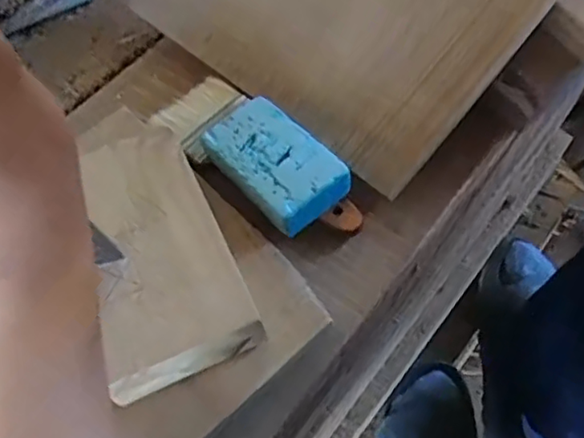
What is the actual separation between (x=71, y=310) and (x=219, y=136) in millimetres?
262

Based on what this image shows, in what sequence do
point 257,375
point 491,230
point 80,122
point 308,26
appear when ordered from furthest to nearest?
point 491,230 > point 80,122 > point 308,26 > point 257,375

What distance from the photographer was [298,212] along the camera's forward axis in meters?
0.401

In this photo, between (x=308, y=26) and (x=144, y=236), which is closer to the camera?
(x=144, y=236)

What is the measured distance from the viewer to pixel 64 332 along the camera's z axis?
0.197 m

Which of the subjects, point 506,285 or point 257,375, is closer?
point 257,375

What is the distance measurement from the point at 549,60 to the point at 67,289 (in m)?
0.392

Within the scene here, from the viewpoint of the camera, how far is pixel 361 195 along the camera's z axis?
43.9cm

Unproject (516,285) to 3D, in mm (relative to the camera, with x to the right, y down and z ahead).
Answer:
(271, 80, 741)

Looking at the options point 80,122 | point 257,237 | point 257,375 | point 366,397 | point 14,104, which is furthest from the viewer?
point 366,397

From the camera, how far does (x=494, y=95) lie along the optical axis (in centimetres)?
45.0

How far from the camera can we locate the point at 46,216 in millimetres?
193

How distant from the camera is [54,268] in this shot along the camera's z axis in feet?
0.644

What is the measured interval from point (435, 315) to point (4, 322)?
1.752ft

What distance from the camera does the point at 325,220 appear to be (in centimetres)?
42.7

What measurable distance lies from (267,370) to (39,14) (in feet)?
1.340

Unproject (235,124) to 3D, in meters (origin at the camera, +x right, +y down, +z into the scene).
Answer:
(-0.042, -0.069, 0.450)

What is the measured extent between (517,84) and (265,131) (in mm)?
189

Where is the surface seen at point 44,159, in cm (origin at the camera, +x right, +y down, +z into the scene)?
(-7.7, -1.9, 19.0)

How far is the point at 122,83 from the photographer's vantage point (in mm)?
543

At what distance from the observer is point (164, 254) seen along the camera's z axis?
38.1 centimetres

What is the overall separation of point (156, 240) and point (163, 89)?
0.628ft

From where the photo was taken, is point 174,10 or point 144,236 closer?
point 144,236
